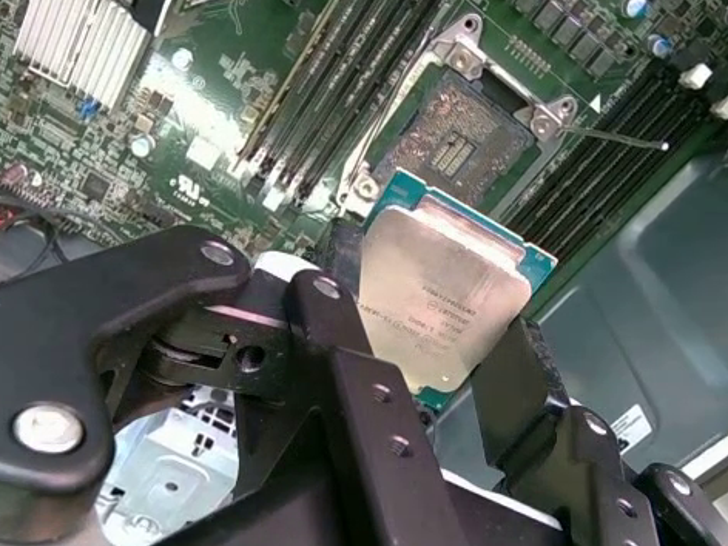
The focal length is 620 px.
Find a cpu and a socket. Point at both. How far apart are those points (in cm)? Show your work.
Cpu: pixel (446, 293), depth: about 14.6 cm
Socket: pixel (468, 130), depth: about 27.6 cm
Offset across the image: about 8.8 cm
Depth offset = 27.6 - 14.6 = 13.0 cm
Total distance = sqrt(offset across the image^2 + depth offset^2) = sqrt(8.8^2 + 13.0^2) = 15.7 cm
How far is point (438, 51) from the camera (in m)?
0.26
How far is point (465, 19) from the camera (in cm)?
25.2
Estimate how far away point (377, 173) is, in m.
0.29
